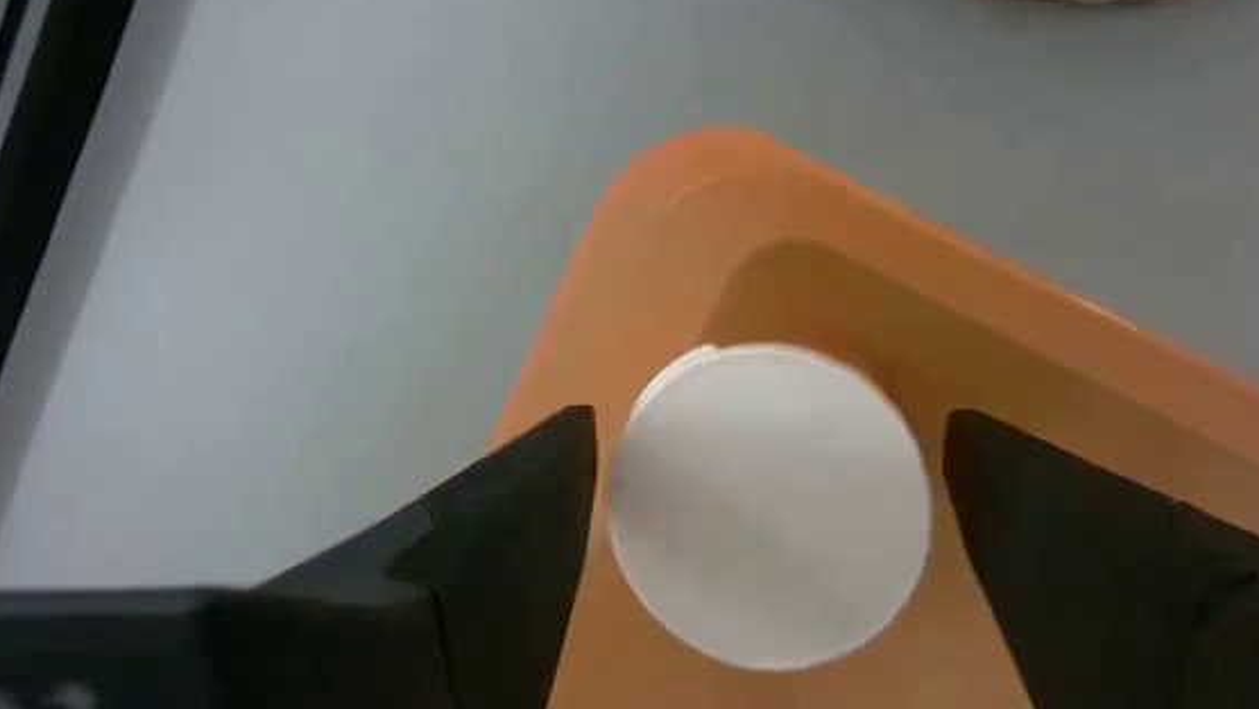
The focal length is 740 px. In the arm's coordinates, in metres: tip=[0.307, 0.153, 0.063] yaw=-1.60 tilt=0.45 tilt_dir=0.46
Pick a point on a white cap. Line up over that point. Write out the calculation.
White cap: at (655, 508)
Spot straight below the gripper: (776, 438)
Error right in the picture ≈ -0.015 m
Error up in the picture ≈ -0.008 m
Picture right, in the arm's axes = (cos(yaw), sin(yaw)) = (cos(-1.60), sin(-1.60)) = (-0.029, -1.000)
Picture up, in the arm's axes = (-sin(yaw), cos(yaw)) = (1.000, -0.029)
Move = error right · picture right + error up · picture up = -0.015 · (-0.029, -1.000) + (-0.008) · (1.000, -0.029) = (-0.008, 0.015) m
Target = tip + move = (0.307, 0.153) + (-0.008, 0.015) = (0.299, 0.168) m
Length of the move = √((-0.008)² + 0.015²) = 0.017 m
Lined up before the move (within 0.02 m)? 0.017 < 0.02, so yes
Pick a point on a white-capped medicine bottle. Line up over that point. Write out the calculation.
White-capped medicine bottle: at (768, 497)
Spot straight below the gripper: (776, 438)
Error right in the picture ≈ 0.001 m
Error up in the picture ≈ -0.006 m
Picture right, in the arm's axes = (cos(yaw), sin(yaw)) = (cos(-1.60), sin(-1.60)) = (-0.029, -1.000)
Picture up, in the arm's axes = (-sin(yaw), cos(yaw)) = (1.000, -0.029)
Move = error right · picture right + error up · picture up = 0.001 · (-0.029, -1.000) + (-0.006) · (1.000, -0.029) = (-0.006, -0.001) m
Target = tip + move = (0.307, 0.153) + (-0.006, -0.001) = (0.301, 0.152) m
Length of the move = √((-0.006)² + (-0.001)²) = 0.006 m
Lined up before the move (within 0.02 m)? 0.006 < 0.02, so yes
